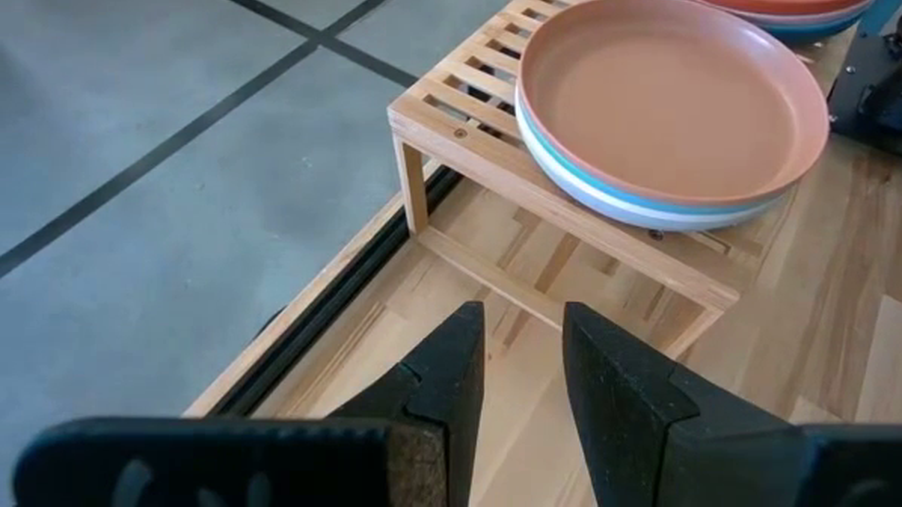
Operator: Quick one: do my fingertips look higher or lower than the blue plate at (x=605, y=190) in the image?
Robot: lower
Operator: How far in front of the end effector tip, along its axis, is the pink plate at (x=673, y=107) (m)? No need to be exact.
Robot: 0.23
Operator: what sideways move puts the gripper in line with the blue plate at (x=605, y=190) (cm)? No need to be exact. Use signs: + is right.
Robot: 5
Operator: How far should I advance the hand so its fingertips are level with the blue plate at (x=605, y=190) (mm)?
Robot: 159
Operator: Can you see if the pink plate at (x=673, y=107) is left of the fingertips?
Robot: no
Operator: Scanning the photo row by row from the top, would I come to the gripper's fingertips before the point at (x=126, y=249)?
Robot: no
